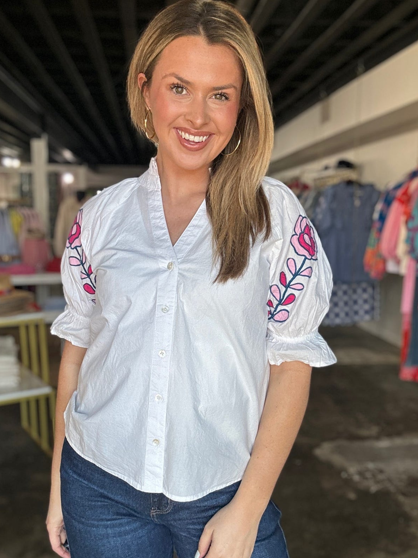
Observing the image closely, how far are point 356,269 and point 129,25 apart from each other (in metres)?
3.41

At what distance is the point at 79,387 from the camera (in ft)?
3.54

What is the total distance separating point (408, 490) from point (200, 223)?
2.54m

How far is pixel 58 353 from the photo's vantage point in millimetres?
5935

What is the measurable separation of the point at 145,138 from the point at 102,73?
7313 millimetres

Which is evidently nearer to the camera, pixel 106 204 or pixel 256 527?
pixel 256 527

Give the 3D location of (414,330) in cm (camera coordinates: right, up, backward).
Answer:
(168, -42, -454)

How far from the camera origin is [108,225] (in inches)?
41.3

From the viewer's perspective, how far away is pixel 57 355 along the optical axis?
5.85 meters

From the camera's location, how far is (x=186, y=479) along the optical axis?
0.92 meters

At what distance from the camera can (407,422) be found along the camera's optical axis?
3.87 metres

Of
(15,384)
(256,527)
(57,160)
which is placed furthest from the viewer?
(57,160)

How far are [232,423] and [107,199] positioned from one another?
0.49 m

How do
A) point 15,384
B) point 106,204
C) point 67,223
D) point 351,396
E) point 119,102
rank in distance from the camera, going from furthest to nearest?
point 119,102 → point 67,223 → point 351,396 → point 15,384 → point 106,204

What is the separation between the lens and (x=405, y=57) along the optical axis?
18.2 feet

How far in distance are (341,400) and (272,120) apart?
3626mm

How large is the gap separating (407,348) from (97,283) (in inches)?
162

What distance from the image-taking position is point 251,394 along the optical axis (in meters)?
0.95

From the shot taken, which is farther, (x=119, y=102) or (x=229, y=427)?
(x=119, y=102)

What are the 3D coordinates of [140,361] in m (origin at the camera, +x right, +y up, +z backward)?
(-0.12, -0.14, -0.95)

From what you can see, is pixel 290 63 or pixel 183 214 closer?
pixel 183 214

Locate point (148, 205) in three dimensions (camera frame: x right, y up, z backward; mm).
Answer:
(-114, 140, -1048)

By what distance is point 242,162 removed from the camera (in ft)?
3.30
